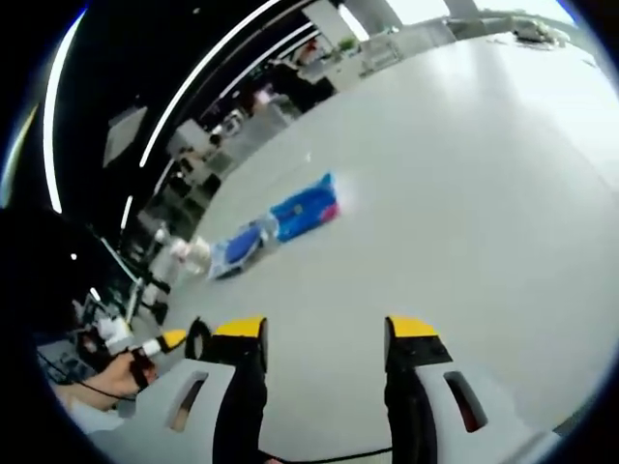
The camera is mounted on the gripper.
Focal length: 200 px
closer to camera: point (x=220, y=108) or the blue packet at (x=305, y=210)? Should be the blue packet at (x=305, y=210).
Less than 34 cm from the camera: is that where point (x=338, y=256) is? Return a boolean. True
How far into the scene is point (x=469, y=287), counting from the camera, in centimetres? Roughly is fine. Somewhere near 14 cm.
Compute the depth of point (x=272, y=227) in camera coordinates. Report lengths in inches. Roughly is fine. Maybe 14 in.
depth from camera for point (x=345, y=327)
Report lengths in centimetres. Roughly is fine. Roughly 19 cm.
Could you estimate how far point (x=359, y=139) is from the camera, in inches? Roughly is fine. 16 in.
